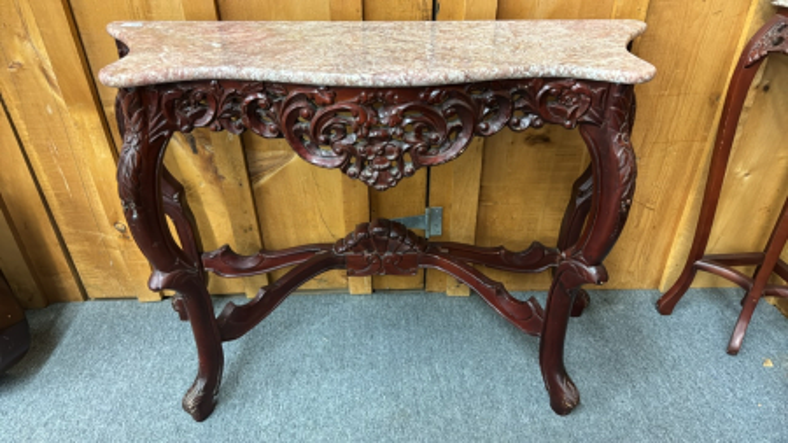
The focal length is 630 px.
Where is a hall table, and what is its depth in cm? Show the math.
Location: (379, 147)
Endpoints: (121, 153), (631, 147)
Span in pixels = √((631 − 121)² + (153 − 147)²) = 510 px
Physical span ≈ 102.8 cm
Depth = focal length × physical span ÷ span in pixels = 630 × 102.8 ÷ 510 = 127.0 cm
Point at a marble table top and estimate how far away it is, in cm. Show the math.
Location: (377, 51)
Endpoints: (104, 72), (645, 62)
Span in pixels = √((645 − 104)² + (72 − 62)²) = 541 px
Physical span ≈ 109.8 cm
Depth = focal length × physical span ÷ span in pixels = 630 × 109.8 ÷ 541 = 127.9 cm
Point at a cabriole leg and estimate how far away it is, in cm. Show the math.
Location: (160, 239)
Endpoints: (128, 91), (212, 410)
Span in pixels = √((212 − 128)² + (410 − 91)²) = 330 px
Physical span ≈ 69.3 cm
Depth = focal length × physical span ÷ span in pixels = 630 × 69.3 ÷ 330 = 132.3 cm
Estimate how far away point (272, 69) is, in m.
1.184
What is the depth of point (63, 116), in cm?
169.8
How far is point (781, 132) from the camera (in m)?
1.763
